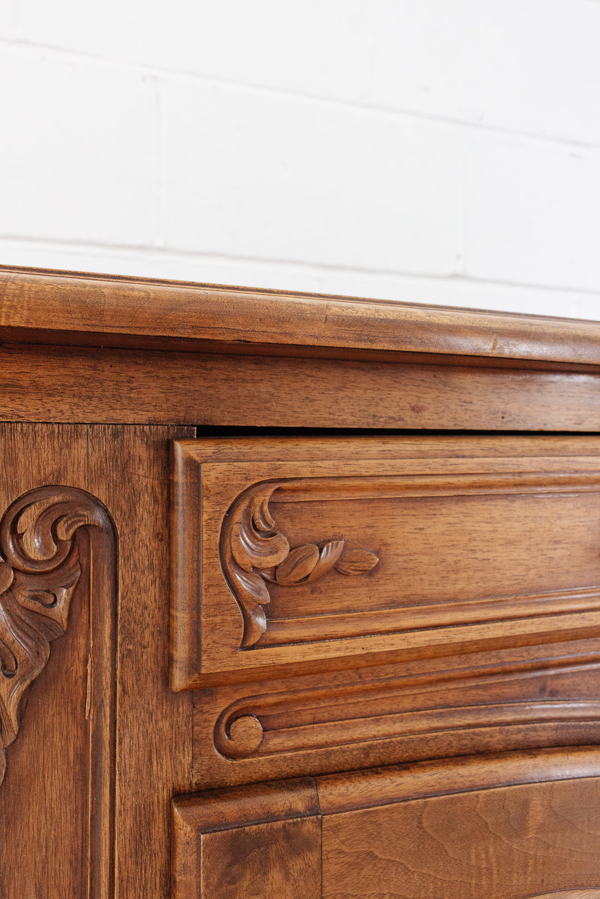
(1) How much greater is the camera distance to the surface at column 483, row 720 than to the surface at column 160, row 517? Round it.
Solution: 9 centimeters
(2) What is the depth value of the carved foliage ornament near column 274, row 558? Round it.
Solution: 59 centimeters
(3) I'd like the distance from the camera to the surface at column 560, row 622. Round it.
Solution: 68 centimeters
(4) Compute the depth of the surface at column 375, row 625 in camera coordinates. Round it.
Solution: 62 centimeters
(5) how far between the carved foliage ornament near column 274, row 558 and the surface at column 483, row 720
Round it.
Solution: 22 centimeters
